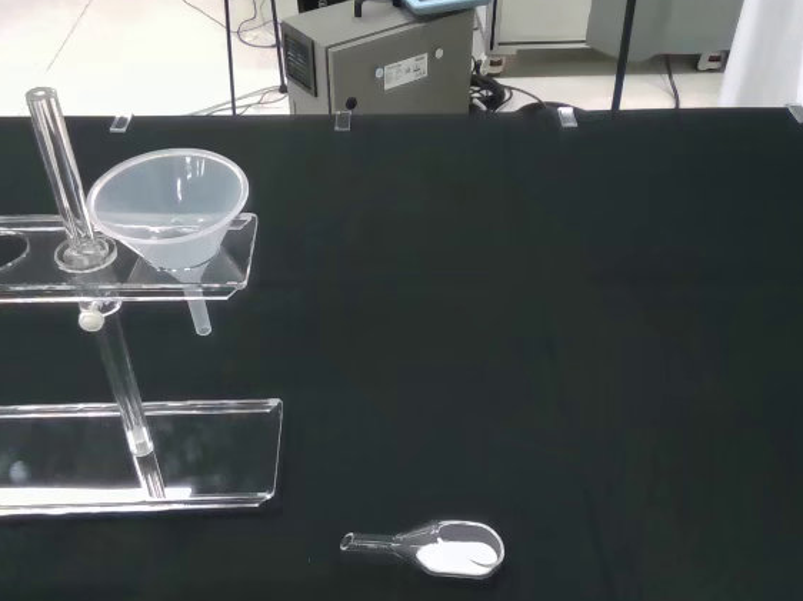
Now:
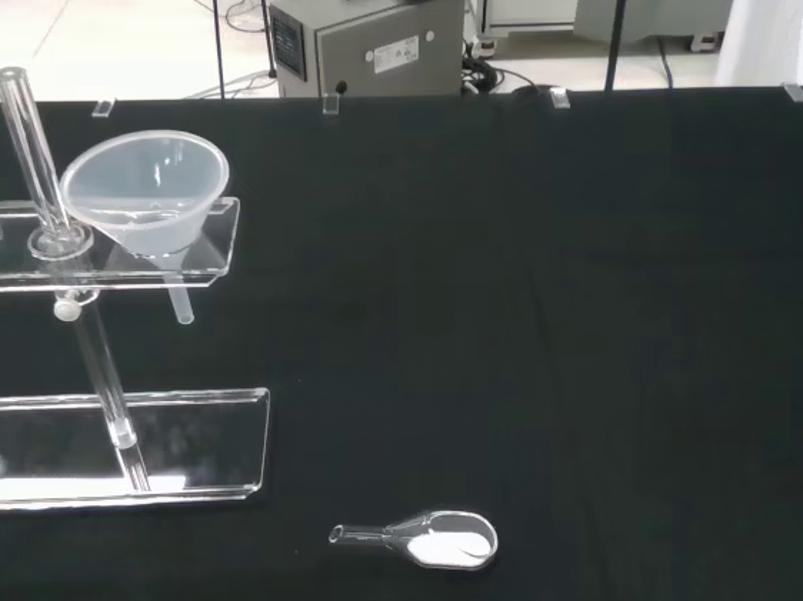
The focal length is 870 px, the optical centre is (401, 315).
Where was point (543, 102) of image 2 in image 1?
[551, 121]
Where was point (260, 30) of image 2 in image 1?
[271, 46]
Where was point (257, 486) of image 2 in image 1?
[270, 494]
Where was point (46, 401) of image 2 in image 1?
[65, 409]
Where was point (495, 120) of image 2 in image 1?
[504, 138]
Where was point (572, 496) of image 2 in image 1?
[577, 507]
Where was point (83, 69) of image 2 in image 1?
[97, 82]
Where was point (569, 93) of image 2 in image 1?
[576, 112]
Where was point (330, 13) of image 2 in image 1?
[341, 30]
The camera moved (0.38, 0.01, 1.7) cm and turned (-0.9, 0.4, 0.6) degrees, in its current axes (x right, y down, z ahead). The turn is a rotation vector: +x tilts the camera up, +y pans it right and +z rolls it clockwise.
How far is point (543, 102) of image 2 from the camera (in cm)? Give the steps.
In image 1: (551, 121)
Lens distortion: small
With the camera's turn undone = (551, 121) rotated by (0.9, -0.4, -0.6) degrees = (543, 105)
Disparity in y = 105 - 102 = 3 px, too small to triangulate
Depth by eye ≈ 102.6 cm
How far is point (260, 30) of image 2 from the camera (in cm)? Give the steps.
In image 1: (271, 46)
Lens distortion: small
With the camera's turn undone = (271, 46) rotated by (0.9, -0.4, -0.6) degrees = (261, 32)
Disparity in y = 32 - 30 = 2 px, too small to triangulate
Depth by eye ≈ 269.9 cm
